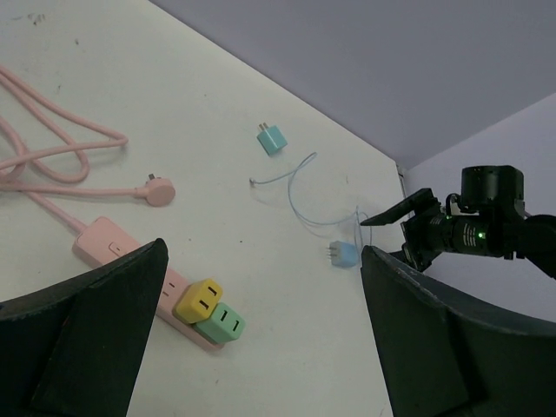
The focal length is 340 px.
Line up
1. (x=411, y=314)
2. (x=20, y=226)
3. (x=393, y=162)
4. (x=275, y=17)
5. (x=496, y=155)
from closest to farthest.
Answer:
(x=411, y=314) < (x=20, y=226) < (x=275, y=17) < (x=496, y=155) < (x=393, y=162)

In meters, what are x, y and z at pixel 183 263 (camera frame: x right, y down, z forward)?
(-0.120, 0.068, 0.437)

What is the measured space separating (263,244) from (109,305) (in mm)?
440

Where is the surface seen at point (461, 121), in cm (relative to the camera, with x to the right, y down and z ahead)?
(46.5, -22.5, 84.7)

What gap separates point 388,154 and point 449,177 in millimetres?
174

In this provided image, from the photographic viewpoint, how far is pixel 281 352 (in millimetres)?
481

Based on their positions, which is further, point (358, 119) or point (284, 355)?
point (358, 119)

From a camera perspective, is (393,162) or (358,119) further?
(393,162)

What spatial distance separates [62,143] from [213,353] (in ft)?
1.01

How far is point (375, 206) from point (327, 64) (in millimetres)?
339

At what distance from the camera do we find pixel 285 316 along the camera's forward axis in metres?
0.51

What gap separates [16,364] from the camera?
0.212 feet

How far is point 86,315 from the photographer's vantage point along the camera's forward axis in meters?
0.09

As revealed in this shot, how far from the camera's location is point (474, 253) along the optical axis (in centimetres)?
45.5

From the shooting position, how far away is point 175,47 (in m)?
0.58

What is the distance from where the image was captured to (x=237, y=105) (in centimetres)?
62.6

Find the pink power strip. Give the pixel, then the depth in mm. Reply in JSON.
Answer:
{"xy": [104, 240], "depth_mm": 359}

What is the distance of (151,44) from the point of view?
1.790ft
